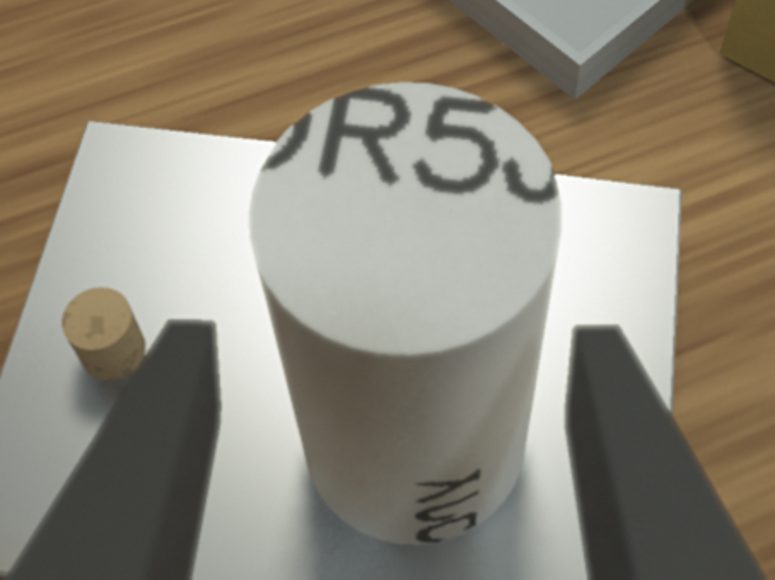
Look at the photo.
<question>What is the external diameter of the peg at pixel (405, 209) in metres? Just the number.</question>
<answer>0.030</answer>
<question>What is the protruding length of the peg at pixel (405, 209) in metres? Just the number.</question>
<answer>0.060</answer>
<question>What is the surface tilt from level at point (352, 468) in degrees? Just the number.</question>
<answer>90</answer>
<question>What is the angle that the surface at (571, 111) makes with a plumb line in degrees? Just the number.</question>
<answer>90</answer>
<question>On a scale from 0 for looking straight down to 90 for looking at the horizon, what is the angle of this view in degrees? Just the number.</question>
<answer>27</answer>
